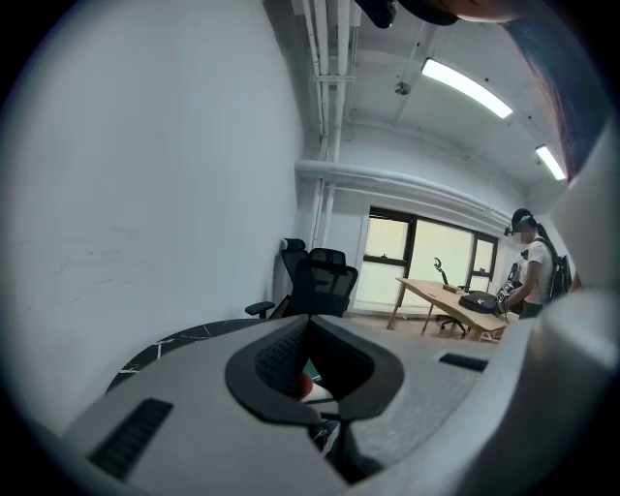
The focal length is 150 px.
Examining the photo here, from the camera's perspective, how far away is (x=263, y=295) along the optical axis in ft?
4.826

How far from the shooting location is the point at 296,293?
1.220 m

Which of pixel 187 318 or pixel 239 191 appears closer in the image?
pixel 187 318

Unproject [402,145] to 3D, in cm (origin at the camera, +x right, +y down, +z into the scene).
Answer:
(153.3, -164.3, 186.4)

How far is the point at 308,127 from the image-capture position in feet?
6.461

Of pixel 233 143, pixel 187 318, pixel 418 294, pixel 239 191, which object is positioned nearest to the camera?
pixel 187 318

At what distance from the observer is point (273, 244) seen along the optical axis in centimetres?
156.5

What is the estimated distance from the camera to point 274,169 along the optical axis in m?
1.217

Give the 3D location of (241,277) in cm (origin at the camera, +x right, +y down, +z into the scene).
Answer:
(-48.8, 23.0, 99.9)

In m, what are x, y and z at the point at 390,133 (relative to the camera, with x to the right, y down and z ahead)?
(1.361, -1.875, 1.871)

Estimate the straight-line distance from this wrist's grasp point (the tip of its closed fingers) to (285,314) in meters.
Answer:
1.201

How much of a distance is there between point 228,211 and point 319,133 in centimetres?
202.9

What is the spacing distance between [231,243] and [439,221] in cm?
330.9

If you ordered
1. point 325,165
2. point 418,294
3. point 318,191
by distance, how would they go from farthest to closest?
point 318,191 → point 325,165 → point 418,294

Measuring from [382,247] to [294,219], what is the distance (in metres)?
1.564

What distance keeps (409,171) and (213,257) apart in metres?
2.673

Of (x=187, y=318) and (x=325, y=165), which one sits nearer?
(x=187, y=318)

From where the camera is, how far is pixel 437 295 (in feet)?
3.587

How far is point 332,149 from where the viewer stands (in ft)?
5.770

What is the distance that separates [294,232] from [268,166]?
1213 millimetres

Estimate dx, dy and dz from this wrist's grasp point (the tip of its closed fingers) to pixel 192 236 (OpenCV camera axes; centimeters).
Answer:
(-50.1, -9.3, 41.4)

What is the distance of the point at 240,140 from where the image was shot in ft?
2.226

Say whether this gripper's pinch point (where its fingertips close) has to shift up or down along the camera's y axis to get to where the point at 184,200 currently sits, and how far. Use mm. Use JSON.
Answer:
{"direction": "up", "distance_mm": 231}

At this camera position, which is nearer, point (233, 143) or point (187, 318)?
point (187, 318)

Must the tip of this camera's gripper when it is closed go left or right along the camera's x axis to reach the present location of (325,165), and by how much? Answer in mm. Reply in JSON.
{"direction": "right", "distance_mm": 199}

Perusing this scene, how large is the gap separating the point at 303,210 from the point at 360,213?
2.930ft

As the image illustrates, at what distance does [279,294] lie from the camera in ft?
6.579
